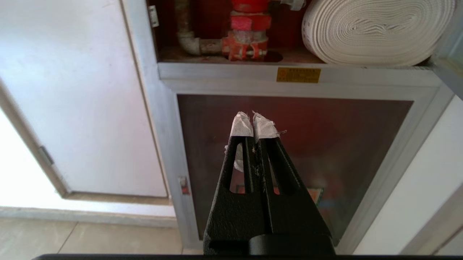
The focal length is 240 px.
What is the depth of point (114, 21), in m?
0.684
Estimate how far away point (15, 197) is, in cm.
122.5
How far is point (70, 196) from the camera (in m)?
1.203
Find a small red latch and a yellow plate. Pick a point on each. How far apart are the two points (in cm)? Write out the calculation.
Small red latch: at (183, 185), depth ≈ 76.3 cm
Yellow plate: at (298, 74), depth ≈ 52.1 cm
Gap across the image ≈ 42.6 cm
Depth gap = 76.3 − 52.1 = 24.2 cm
Straight-line distance = √(gap across the image² + depth gap²) = √(42.6² + 24.2²) = 49.0 cm
